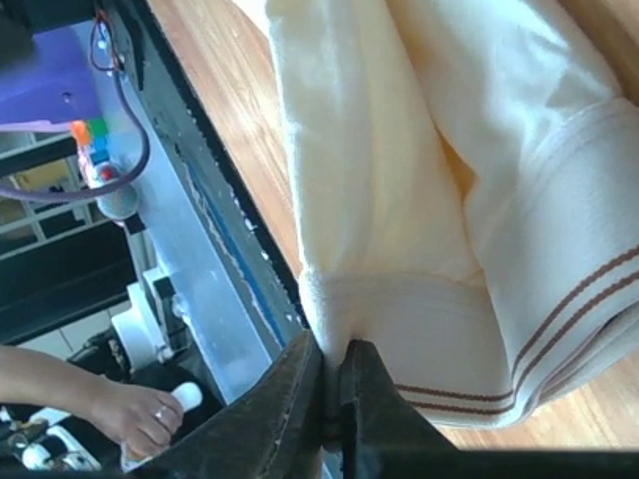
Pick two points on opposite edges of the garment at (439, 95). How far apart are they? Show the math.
Physical size ≈ 6.2 cm
Edge pixels: (295, 194), (563, 12)
Size in the image = sqrt((563 - 295)^2 + (194 - 12)^2) = 324 px
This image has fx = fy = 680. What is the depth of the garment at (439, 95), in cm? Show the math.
Distance = focal length * physical size / size in the image = 680 * 6.2 / 324 = 13.0 cm
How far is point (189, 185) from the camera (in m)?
0.555
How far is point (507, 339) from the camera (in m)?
0.140
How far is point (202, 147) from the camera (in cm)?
48.0
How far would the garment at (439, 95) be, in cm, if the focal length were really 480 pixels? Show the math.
Distance = focal length * physical size / size in the image = 480 * 6.2 / 324 = 9.2 cm
